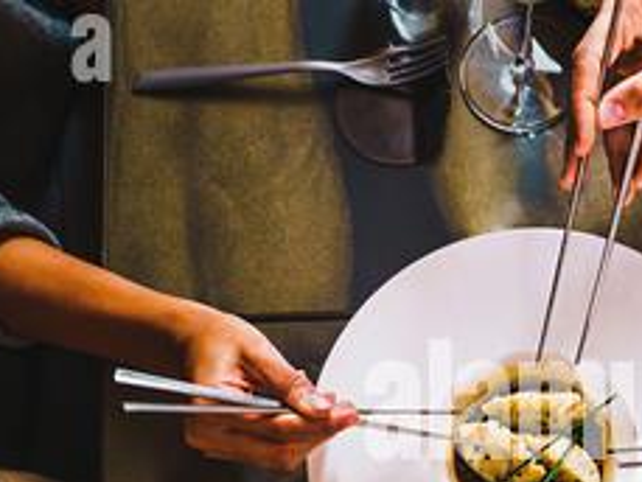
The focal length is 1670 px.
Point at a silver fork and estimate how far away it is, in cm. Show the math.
Position in the image: (357, 68)
Edge pixels: (135, 82), (447, 60)
Size in pixels = sqrt((447 - 135)^2 + (82 - 60)^2) = 313 px
Real size: about 19.9 cm
Distance = focal length * real size / size in pixels = 1670 * 19.9 / 313 = 106.2 cm
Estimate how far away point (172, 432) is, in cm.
108.2
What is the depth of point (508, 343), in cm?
103.6
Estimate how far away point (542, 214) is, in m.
1.077
